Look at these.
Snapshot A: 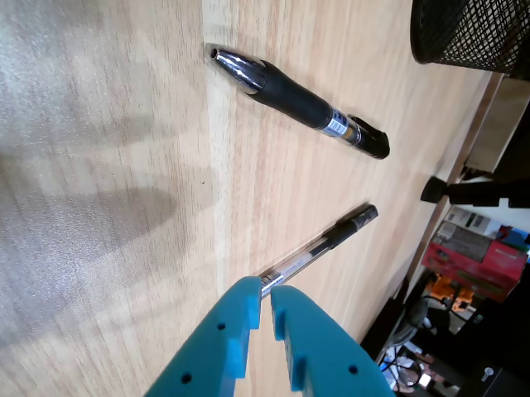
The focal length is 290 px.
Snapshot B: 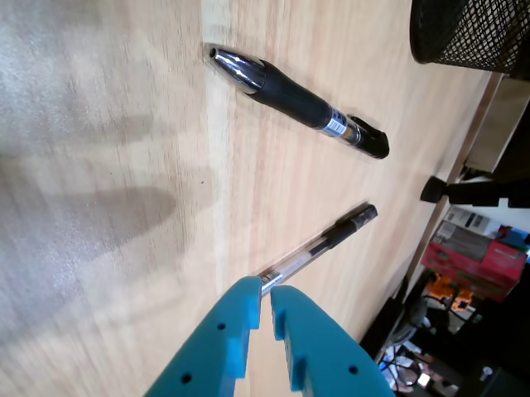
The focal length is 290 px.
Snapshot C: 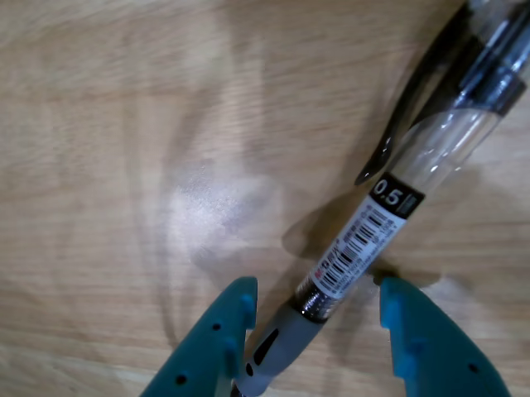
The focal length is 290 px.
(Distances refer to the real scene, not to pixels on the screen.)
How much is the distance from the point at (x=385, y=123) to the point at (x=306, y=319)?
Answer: 8.6 cm
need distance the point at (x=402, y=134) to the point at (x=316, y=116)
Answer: 3.2 cm
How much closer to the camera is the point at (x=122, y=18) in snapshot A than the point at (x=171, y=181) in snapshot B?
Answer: 3.0 cm
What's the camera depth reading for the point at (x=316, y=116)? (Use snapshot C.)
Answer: 11.6 cm
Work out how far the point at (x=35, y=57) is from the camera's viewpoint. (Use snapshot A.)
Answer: 7.4 cm
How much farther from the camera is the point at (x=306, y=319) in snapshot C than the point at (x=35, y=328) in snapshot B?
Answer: 2.3 cm
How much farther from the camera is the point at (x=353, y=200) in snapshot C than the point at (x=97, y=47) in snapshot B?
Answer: 4.2 cm
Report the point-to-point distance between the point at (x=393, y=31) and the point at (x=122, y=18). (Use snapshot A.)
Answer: 17.5 cm
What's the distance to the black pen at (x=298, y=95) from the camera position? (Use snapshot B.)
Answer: 12.2 cm
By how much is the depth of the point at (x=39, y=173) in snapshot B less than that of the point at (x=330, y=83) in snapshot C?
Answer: 2.8 cm
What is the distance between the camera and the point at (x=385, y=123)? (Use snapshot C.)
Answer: 10.9 cm
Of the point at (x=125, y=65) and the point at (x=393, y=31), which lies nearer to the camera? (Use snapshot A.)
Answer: The point at (x=125, y=65)
